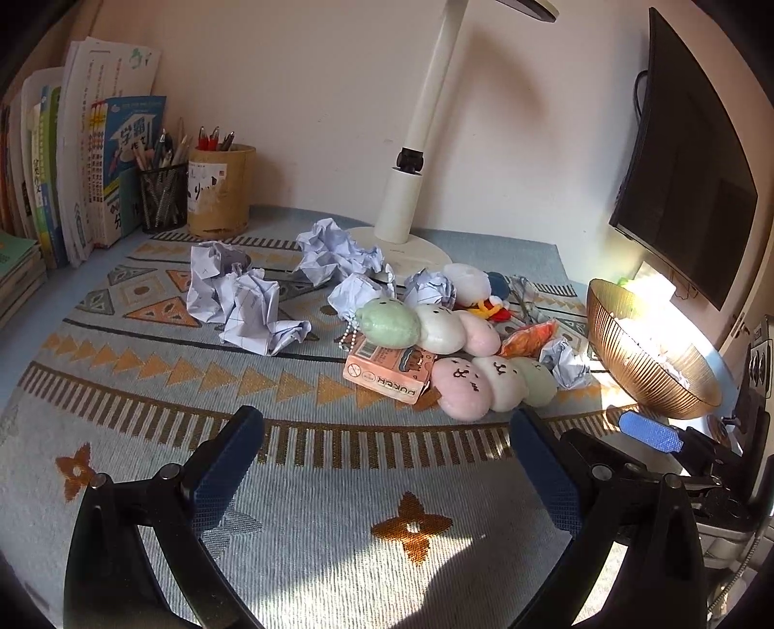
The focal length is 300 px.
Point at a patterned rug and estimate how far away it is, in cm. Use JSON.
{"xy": [372, 509], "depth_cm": 13.3}
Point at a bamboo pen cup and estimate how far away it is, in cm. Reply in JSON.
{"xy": [218, 175], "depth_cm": 28.6}
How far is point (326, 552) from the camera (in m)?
0.108
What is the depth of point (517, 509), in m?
0.143
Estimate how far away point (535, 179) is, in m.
0.425
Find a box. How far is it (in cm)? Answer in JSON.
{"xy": [399, 374], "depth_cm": 19.1}
